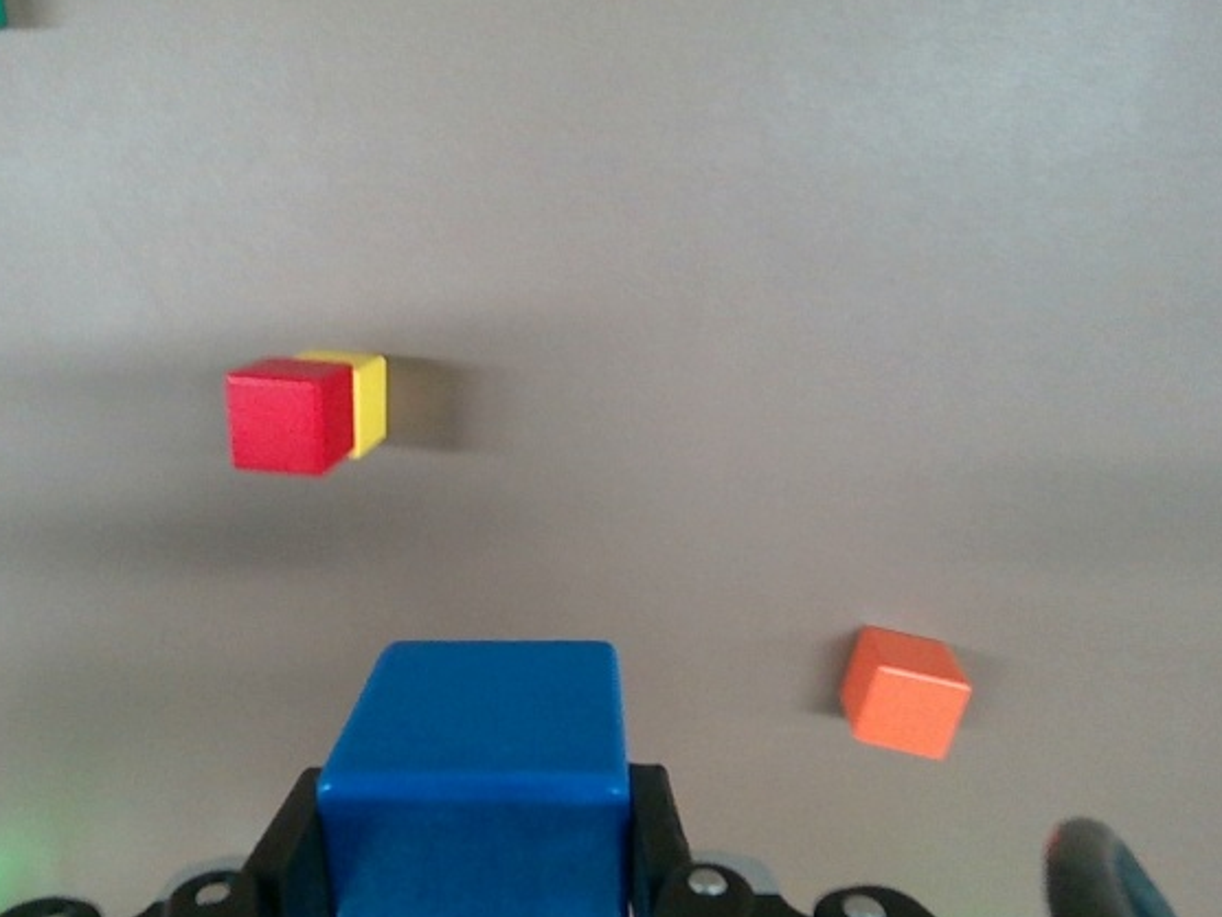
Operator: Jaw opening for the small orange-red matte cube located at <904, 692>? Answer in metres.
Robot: 0.066
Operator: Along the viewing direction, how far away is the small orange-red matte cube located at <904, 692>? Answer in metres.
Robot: 0.461
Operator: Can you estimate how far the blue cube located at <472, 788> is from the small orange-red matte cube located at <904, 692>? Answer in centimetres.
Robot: 39.7
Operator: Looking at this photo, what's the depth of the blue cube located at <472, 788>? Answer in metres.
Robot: 0.129
